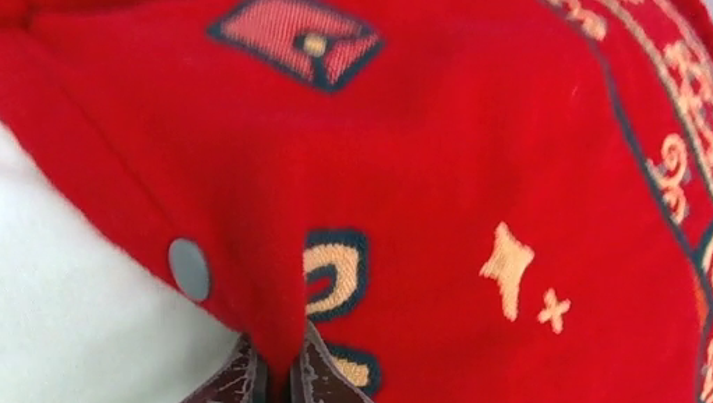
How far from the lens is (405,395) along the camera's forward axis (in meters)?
0.155

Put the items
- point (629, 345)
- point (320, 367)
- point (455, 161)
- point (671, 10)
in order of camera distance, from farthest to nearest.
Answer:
point (671, 10) > point (629, 345) > point (455, 161) > point (320, 367)

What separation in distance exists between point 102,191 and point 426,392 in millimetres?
100

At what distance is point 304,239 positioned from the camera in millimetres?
141

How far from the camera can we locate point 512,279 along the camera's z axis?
17.7 centimetres

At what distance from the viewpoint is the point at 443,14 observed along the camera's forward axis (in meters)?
0.204

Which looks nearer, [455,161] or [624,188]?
[455,161]

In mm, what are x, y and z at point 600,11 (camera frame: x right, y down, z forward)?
(91, -71, 241)

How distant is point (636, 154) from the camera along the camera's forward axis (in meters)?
0.217

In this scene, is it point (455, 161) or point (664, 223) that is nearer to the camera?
point (455, 161)

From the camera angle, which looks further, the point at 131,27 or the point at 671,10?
the point at 671,10

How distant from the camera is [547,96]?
19.4cm

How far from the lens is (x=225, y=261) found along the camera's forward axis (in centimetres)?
13.8

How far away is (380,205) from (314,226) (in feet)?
0.065

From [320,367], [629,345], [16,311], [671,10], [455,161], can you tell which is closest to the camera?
[320,367]

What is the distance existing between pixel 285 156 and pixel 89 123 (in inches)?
2.21

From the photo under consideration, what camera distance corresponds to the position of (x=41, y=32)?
171mm

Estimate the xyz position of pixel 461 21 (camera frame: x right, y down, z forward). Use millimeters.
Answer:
(33, -58, 203)

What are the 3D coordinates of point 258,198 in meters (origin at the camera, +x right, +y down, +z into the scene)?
(-0.023, -0.001, 0.139)

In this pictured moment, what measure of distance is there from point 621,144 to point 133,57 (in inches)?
6.26

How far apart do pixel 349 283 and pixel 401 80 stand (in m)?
0.062

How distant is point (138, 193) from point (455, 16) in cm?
11.9

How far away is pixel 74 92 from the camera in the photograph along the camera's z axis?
0.159m
